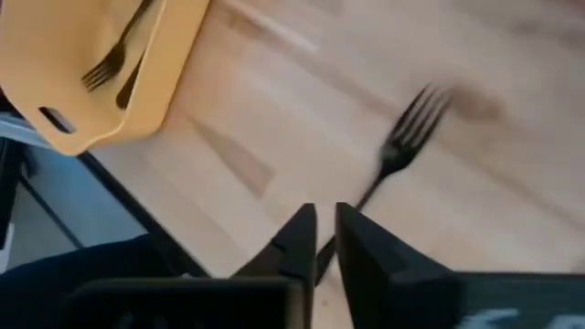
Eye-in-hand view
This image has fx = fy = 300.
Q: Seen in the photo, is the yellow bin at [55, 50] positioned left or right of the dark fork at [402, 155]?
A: left
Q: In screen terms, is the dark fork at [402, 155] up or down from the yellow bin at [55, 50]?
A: down
